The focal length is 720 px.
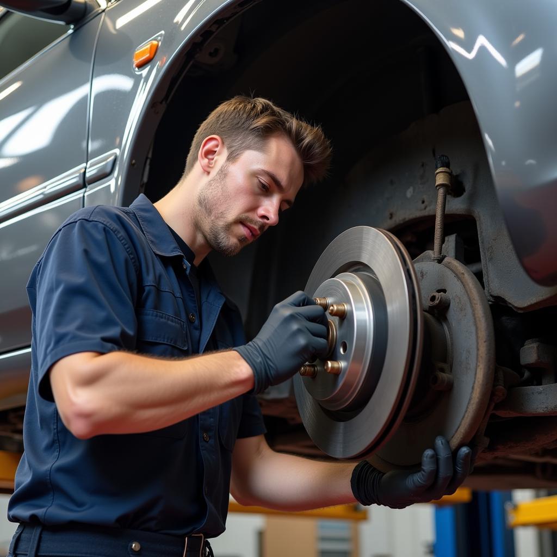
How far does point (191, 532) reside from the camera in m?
0.99

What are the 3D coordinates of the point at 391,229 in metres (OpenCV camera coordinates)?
(0.18, -0.08, 1.14)

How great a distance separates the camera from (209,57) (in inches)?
44.9

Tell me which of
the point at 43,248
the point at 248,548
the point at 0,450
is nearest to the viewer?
the point at 43,248

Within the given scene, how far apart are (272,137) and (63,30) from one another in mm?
617

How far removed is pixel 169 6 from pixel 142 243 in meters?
0.41

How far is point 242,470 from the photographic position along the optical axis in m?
1.27

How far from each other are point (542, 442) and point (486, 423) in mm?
153

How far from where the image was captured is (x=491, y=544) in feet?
10.7

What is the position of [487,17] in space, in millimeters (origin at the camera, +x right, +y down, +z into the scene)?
(216, -270, 744)

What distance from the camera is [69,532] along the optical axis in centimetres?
90

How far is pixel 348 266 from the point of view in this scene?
3.24 feet

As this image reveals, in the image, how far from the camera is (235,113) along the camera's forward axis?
3.66 ft

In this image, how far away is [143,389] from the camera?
31.6 inches

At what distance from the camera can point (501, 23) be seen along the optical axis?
732mm

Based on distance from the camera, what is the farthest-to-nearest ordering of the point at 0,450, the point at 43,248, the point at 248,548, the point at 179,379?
the point at 248,548 → the point at 0,450 → the point at 43,248 → the point at 179,379

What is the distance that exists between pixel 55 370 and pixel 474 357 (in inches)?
19.3

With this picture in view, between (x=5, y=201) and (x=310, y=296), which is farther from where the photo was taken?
(x=5, y=201)

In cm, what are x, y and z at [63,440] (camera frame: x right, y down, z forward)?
(-28, 21, 93)

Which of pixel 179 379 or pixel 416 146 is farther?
pixel 416 146

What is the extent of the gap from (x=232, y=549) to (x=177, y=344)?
486cm

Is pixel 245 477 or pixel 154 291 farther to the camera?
pixel 245 477

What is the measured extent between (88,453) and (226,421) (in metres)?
0.25
